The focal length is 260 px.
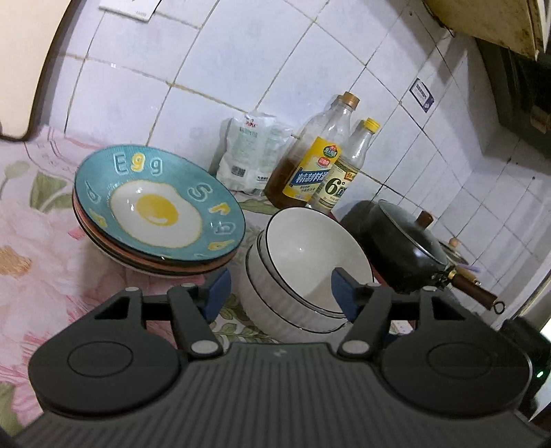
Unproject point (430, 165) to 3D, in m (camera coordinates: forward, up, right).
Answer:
(0.767, 0.168, 0.522)

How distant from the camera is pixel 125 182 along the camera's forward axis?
27.1 centimetres

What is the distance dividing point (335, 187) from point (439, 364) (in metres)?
0.51

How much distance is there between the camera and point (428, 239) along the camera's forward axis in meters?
0.56

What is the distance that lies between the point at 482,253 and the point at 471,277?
0.39 m

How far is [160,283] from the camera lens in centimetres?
22.5

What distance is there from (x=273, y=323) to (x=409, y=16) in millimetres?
623

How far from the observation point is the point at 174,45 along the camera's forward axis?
29.3 centimetres

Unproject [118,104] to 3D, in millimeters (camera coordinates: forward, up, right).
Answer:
(313, 168, -246)

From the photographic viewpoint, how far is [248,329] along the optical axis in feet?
0.80

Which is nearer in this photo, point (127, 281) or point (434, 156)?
point (127, 281)

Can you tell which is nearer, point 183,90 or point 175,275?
point 175,275

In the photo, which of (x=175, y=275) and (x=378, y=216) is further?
(x=378, y=216)

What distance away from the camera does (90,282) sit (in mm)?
177

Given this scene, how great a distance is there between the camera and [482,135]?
2.714 feet

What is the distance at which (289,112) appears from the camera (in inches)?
17.68

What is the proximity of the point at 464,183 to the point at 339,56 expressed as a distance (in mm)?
1001

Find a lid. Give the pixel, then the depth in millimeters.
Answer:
(408,222), 579 millimeters
